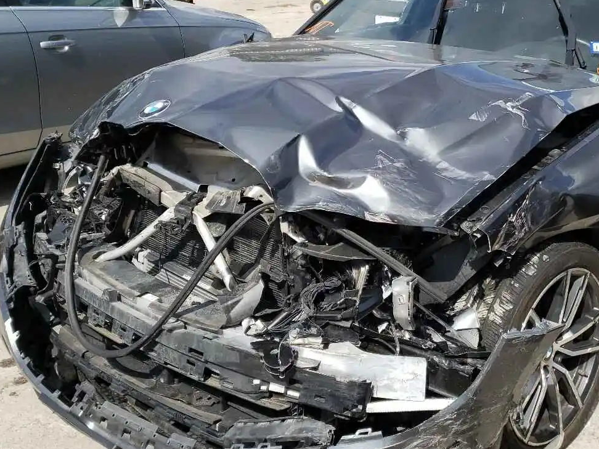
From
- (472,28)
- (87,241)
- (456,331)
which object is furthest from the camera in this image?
(472,28)

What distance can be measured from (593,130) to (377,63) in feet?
2.88

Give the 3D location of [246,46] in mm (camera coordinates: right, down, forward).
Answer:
(-245, -829, 3756)

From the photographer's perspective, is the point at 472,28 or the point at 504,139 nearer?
the point at 504,139

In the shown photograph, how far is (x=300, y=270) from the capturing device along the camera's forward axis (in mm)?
2489

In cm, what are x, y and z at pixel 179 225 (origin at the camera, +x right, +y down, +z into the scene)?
(-42, 0, 285)

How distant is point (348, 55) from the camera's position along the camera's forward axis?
340 centimetres

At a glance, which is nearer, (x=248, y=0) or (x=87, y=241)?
(x=87, y=241)

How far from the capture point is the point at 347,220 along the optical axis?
98.0 inches

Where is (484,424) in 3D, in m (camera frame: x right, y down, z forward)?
(0.49, 0.53, 2.18)

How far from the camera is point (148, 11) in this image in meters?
5.55

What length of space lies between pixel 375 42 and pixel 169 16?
234cm

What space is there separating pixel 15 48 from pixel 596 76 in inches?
128

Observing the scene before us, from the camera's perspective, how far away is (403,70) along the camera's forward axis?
10.1 feet

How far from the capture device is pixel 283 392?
7.39ft

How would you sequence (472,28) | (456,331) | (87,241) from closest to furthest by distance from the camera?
(456,331) < (87,241) < (472,28)

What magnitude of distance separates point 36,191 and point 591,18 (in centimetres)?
252

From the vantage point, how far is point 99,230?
304 cm

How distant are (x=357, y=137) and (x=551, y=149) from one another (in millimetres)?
703

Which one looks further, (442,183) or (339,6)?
(339,6)

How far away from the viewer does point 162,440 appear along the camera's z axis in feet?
7.86

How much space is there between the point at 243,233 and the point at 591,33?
1874 mm

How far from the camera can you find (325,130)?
2657 mm
